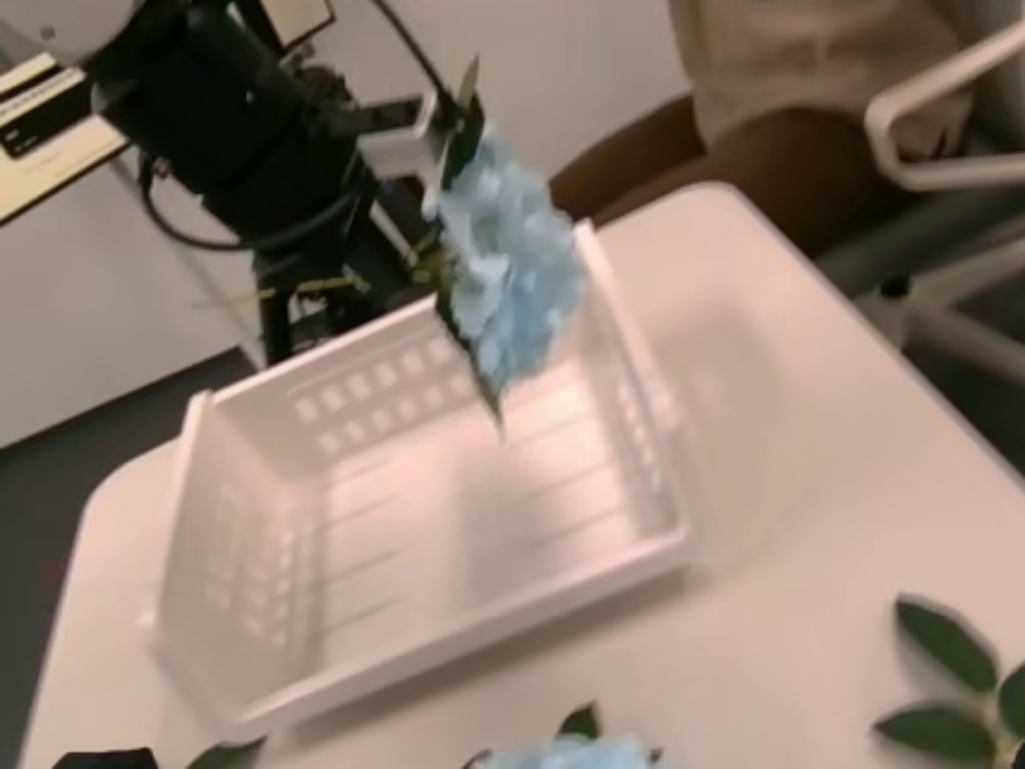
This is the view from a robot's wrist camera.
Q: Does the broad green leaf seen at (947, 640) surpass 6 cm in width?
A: No
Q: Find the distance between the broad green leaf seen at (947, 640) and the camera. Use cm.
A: 51.0 cm.
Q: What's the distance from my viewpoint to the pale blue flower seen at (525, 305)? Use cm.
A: That's 53.1 cm.
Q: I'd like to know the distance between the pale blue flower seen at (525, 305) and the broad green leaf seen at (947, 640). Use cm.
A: About 29.5 cm.
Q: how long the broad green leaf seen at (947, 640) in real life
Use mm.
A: Best guess, 68 mm.
